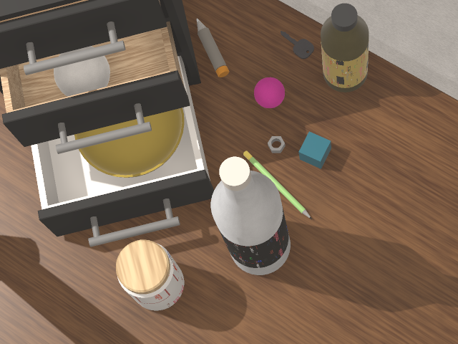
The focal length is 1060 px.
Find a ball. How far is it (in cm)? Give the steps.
Position in the image: (82, 74)
Edges: (56, 83), (109, 70)
Span in pixels = sqrt((109 - 56)^2 + (83 - 70)^2) = 55 px
Physical span: about 6.4 cm
Distance from the camera = focal length * physical span / span in pixels = 1060 * 6.4 / 55 = 123.3 cm
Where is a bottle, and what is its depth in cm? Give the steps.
Position in the image: (345, 49)
Edges: (321, 47), (368, 47)
Span in pixels = 368 - 321 = 47 px
Physical span: about 5.5 cm
Distance from the camera = focal length * physical span / span in pixels = 1060 * 5.5 / 47 = 124.0 cm
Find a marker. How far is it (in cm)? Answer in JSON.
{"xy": [212, 49], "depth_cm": 139.0}
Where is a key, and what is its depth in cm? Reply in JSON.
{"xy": [300, 46], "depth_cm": 139.2}
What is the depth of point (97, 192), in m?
1.351
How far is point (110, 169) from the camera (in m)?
1.337
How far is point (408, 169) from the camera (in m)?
1.328
